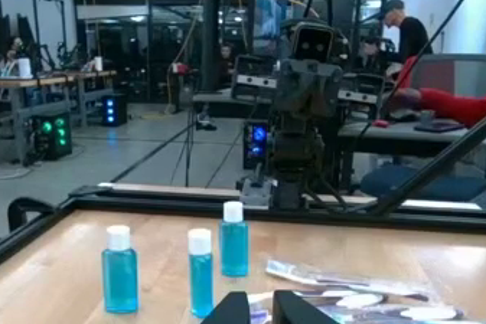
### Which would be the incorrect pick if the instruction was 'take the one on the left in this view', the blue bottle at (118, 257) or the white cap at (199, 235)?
the white cap

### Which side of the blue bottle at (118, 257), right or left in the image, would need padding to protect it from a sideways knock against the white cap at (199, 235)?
right

